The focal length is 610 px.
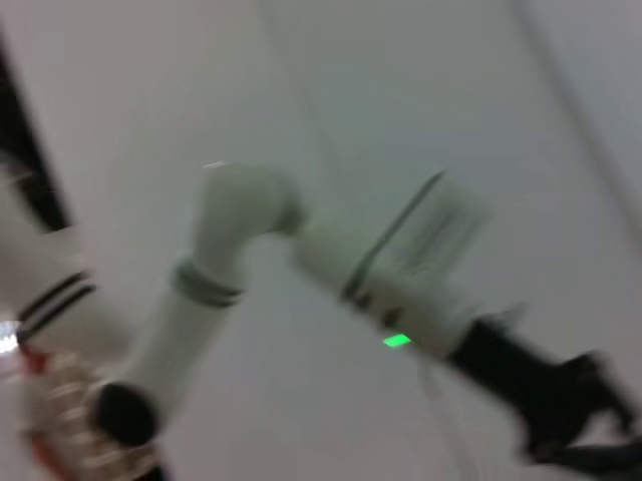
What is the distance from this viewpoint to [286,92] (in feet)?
3.142

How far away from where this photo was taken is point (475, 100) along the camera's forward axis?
957 mm

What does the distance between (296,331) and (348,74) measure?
410 millimetres

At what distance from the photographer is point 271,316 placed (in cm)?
90.2

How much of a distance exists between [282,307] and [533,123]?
0.482m

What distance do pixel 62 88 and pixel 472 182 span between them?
65.7 cm

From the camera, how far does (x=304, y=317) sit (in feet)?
2.956

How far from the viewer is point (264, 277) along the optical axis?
0.910m

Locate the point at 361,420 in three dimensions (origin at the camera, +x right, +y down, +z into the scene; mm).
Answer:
(49, 257, 879)

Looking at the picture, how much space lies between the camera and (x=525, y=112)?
3.136 feet

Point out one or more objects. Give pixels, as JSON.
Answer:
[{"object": "green light", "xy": [397, 342]}]

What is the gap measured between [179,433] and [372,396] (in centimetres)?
28.4

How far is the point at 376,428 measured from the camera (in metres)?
0.877

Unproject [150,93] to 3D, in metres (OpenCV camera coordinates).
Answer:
(-0.277, -0.234, 0.958)

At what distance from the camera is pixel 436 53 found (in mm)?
969
